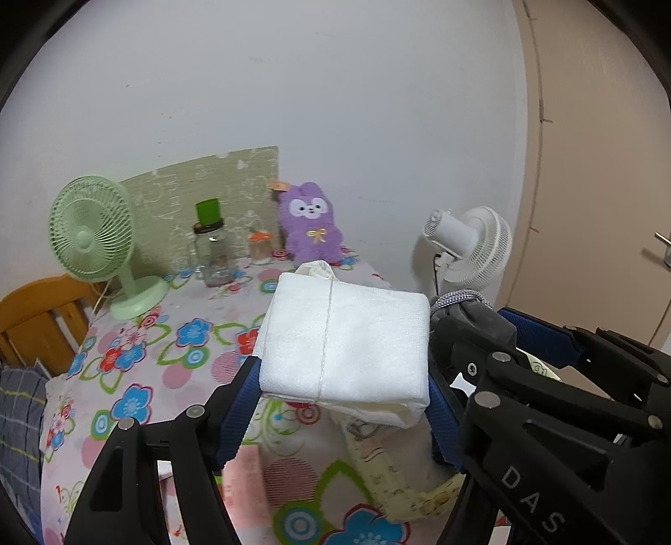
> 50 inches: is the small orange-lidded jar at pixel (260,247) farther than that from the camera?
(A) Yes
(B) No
B
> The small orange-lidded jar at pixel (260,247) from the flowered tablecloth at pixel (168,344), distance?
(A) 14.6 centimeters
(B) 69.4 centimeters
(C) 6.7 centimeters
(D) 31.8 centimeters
D
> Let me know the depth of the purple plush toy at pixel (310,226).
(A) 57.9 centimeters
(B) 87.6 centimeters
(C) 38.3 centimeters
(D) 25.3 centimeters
A
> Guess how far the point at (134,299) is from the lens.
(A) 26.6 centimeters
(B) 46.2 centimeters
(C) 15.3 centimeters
B
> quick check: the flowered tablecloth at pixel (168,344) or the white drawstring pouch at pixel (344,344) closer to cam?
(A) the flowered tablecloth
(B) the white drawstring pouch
B
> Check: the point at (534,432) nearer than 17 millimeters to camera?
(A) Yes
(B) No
B
